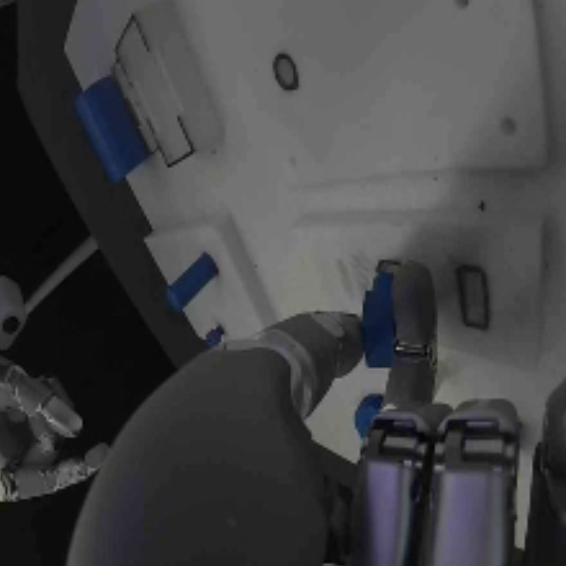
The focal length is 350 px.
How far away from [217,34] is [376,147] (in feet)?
0.32

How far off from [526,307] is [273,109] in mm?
119

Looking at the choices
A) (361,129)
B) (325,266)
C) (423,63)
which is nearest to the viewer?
(423,63)

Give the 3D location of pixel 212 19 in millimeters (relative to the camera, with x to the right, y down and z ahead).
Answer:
(-37, -104, 157)

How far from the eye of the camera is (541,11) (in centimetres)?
6.9

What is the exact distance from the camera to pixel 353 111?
0.12 meters

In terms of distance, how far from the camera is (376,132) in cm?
11.9

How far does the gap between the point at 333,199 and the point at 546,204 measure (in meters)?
0.09

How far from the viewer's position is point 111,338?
0.93 meters

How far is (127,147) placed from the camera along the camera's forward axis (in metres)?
0.25

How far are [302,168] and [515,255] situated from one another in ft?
0.30

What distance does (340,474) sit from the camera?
1.255 ft

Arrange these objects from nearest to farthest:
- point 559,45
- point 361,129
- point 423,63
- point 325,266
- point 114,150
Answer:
1. point 559,45
2. point 423,63
3. point 361,129
4. point 325,266
5. point 114,150

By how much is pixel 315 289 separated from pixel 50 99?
482 mm

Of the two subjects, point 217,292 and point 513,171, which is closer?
point 513,171

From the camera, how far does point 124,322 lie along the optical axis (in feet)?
3.08

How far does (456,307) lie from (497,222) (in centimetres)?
3.6

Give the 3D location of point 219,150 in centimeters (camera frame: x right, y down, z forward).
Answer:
(-3.8, -6.4, 20.7)

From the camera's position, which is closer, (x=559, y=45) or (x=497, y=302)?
(x=559, y=45)

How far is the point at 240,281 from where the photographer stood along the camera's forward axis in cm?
24.5

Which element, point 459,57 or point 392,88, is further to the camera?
point 392,88

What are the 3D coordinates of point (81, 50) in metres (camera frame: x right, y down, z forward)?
(-0.176, -0.166, 0.262)

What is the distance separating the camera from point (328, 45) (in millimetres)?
114
